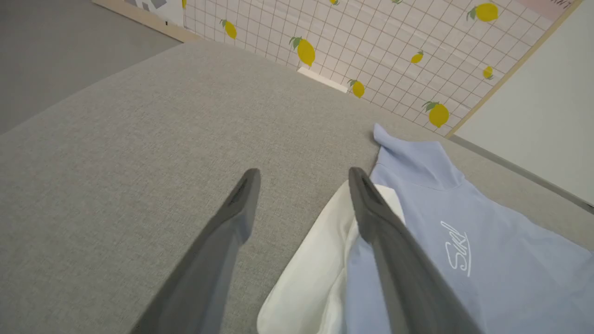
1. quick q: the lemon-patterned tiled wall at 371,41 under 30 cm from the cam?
No.
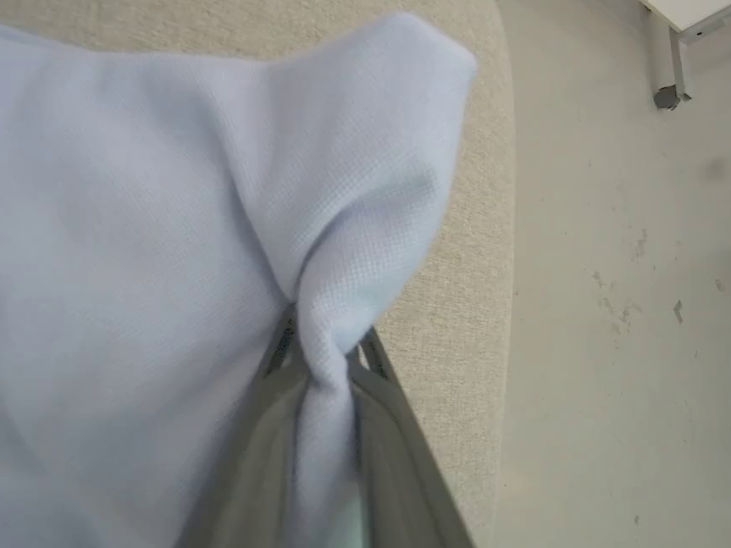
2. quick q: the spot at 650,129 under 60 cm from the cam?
No.
